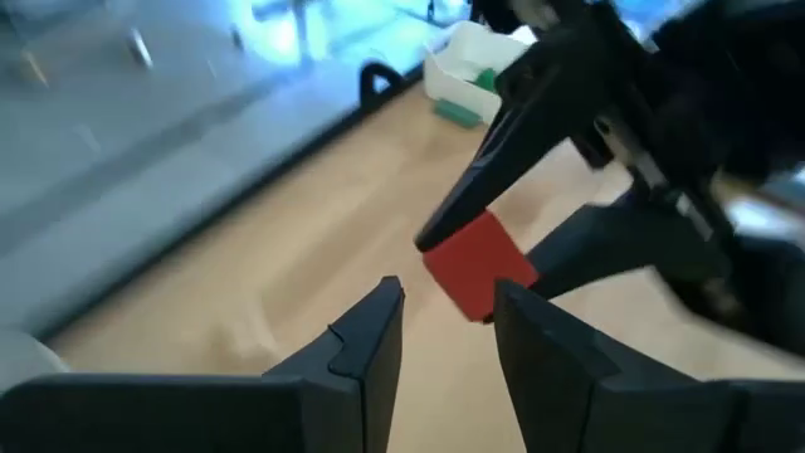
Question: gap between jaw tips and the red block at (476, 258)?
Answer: 3.6 cm

